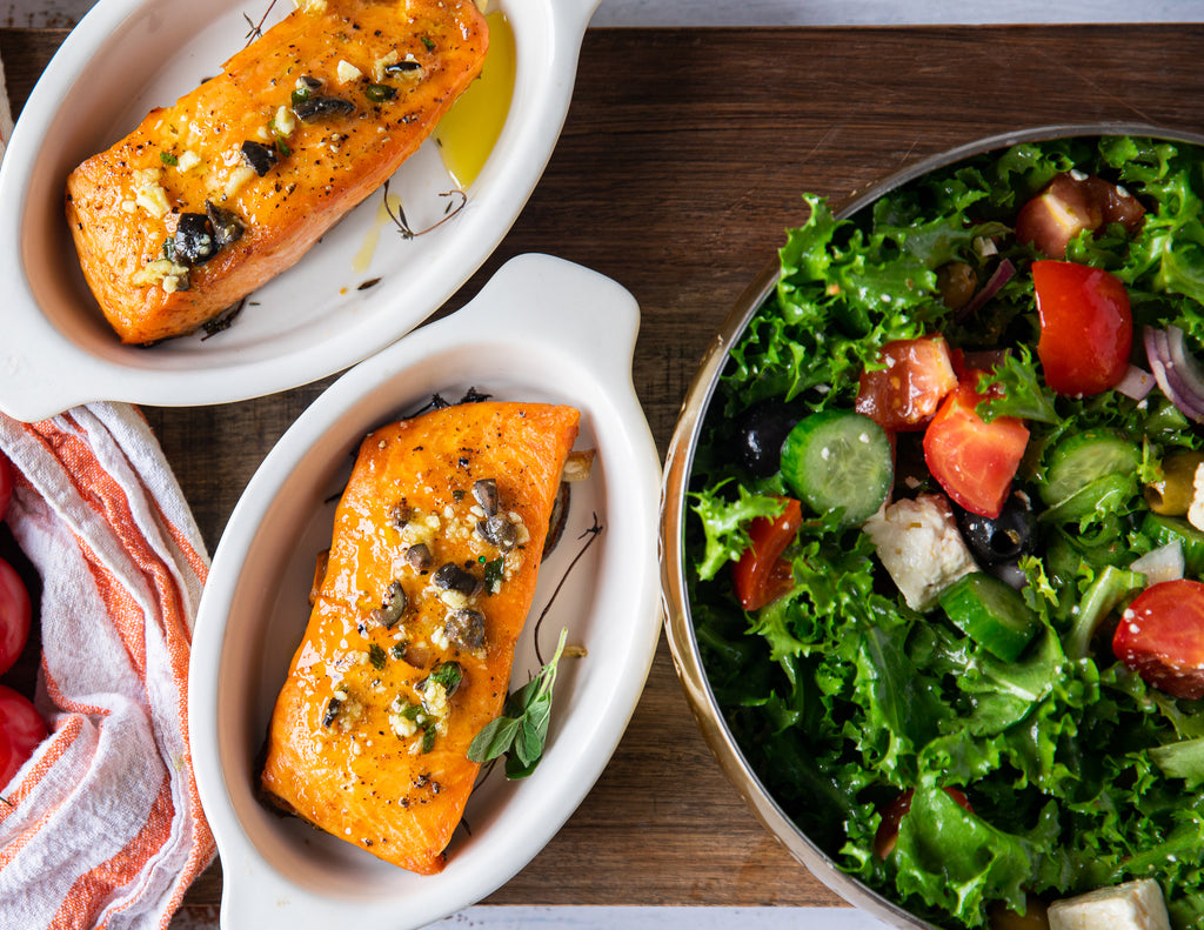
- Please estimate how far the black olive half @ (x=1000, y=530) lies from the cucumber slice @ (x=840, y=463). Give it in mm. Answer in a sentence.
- The vector from the black olive half @ (x=1000, y=530) to the cucumber slice @ (x=840, y=463) has a length of 57 mm.
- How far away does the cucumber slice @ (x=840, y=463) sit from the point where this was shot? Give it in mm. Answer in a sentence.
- The cucumber slice @ (x=840, y=463) sits 388 mm from the camera.
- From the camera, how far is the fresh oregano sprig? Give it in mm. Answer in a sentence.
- The image puts the fresh oregano sprig at a depth of 431 mm.
